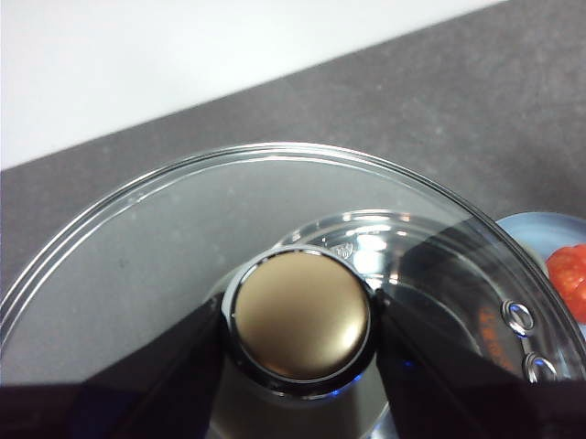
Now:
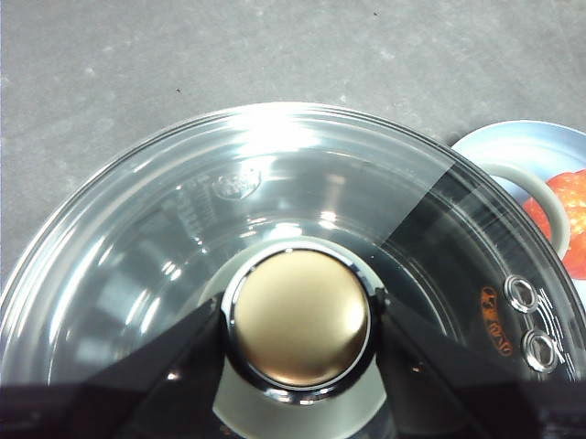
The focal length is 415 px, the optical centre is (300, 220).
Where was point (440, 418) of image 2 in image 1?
on the gripper
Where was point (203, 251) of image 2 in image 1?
hidden
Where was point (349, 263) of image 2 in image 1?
moved
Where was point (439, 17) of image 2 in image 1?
[469, 143]
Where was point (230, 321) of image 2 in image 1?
moved
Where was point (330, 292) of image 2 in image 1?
moved
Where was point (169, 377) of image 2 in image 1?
on the gripper
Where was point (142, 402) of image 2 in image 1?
on the gripper
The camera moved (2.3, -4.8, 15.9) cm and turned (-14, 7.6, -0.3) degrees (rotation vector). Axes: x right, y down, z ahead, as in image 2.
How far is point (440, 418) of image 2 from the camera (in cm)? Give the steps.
In image 1: it moves with the camera, so can't triangulate
Estimated depth ~ 7.9 cm
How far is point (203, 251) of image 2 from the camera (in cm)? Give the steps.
In image 1: hidden, so can't triangulate
Estimated depth ~ 23.4 cm
